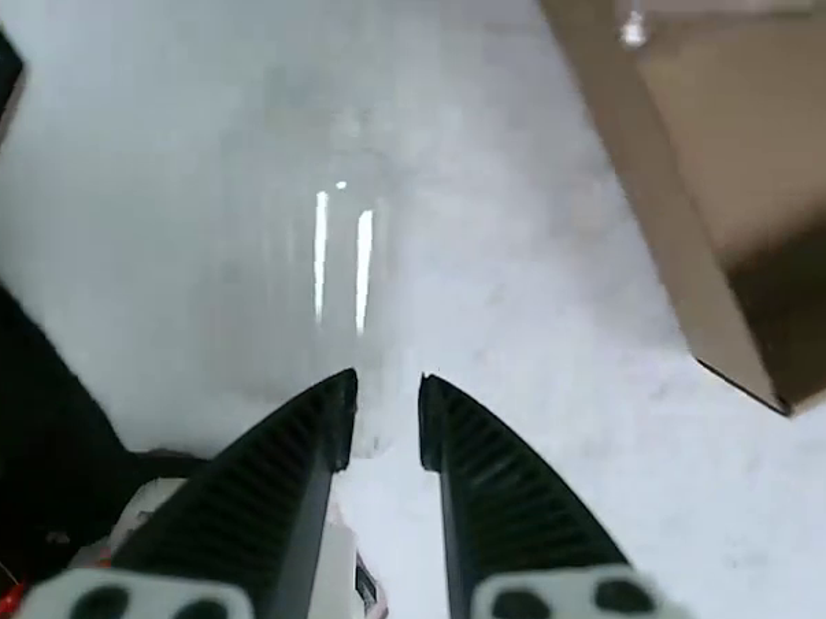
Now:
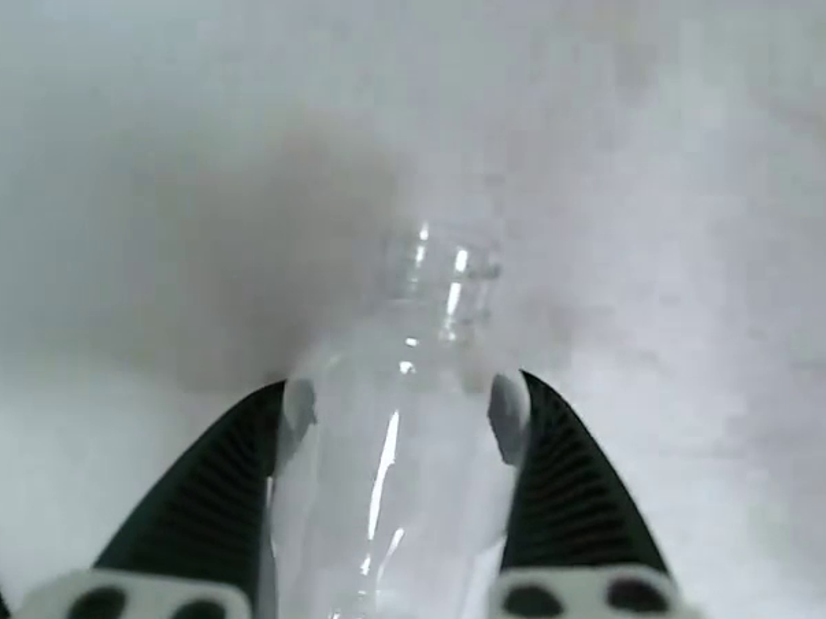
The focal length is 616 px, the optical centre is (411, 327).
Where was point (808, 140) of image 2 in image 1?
[519, 57]
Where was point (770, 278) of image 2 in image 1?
[525, 138]
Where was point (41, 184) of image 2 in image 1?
[114, 173]
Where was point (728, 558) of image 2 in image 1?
[561, 320]
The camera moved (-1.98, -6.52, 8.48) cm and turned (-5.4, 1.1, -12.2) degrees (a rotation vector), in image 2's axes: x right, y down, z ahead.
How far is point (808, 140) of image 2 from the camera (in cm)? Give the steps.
Same point in image 1: (519, 57)
Lens distortion: small
Corrected for the turn = (519, 57) rotated by (5.4, -1.1, 12.2) degrees = (575, 16)
Disparity in x = 575 - 808 = -233 px
Pixels from centre = 575 - 411 = 164 px
Depth = (focal length * move right - pixels from centre * move ahead) / disparity = (616 * (-1.98) - 164 * 8.48) / (-233) = (-1219.68 - 1390.72) / (-233) = -2610.4 / (-233) = 11.2 cm
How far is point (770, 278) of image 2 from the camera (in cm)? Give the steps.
Same point in image 1: (525, 138)
Lens distortion: small
Corrected for the turn = (525, 138) rotated by (5.4, -1.1, 12.2) degrees = (561, 102)
Disparity in x = 561 - 770 = -209 px
Pixels from centre = 561 - 411 = 150 px
Depth = (focal length * move right - pixels from centre * move ahead) / disparity = (616 * (-1.98) - 150 * 8.48) / (-209) = (-1219.68 - 1272) / (-209) = -2491.68 / (-209) = 11.9 cm
